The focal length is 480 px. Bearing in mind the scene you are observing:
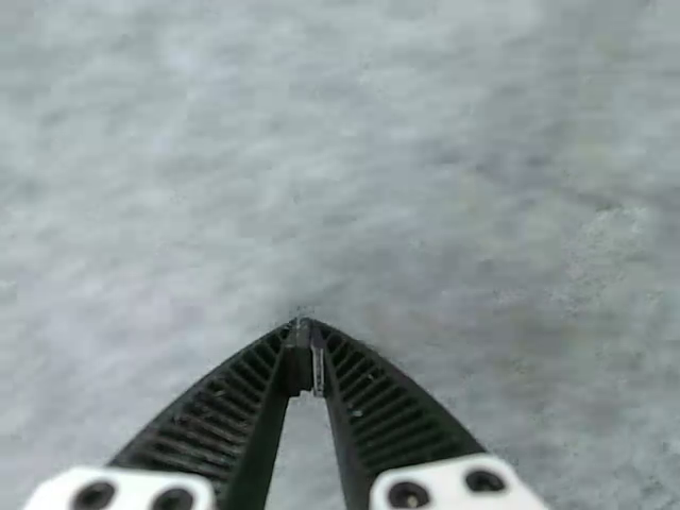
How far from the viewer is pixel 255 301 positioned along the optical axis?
119 millimetres

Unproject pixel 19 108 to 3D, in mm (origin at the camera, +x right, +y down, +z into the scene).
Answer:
(-68, -31, 106)

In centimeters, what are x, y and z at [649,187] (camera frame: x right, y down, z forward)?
(7.6, -1.5, 11.5)

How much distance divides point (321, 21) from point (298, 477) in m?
0.114

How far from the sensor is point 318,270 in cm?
11.8

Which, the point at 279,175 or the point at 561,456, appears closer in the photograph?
the point at 279,175

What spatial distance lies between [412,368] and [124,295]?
74mm

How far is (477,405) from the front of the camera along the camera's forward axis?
0.421ft

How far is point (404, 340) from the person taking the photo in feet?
0.403

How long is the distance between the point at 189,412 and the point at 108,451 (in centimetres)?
5.4

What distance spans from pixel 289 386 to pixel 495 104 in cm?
7.9

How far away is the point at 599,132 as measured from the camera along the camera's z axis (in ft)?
0.365

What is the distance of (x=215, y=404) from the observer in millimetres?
94

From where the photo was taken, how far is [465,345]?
124 millimetres

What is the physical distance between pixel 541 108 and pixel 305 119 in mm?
53

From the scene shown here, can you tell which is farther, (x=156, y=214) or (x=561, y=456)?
(x=561, y=456)

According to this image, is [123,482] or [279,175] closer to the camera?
[123,482]

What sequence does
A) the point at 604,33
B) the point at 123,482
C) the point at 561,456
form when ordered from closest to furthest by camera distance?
the point at 123,482 → the point at 604,33 → the point at 561,456

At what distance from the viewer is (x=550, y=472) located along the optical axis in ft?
0.440

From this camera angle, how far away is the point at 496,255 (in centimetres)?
11.8

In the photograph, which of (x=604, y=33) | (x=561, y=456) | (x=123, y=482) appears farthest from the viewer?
(x=561, y=456)

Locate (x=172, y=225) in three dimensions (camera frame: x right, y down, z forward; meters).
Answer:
(-0.037, -0.006, 0.114)

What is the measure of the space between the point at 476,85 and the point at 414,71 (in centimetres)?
1.4
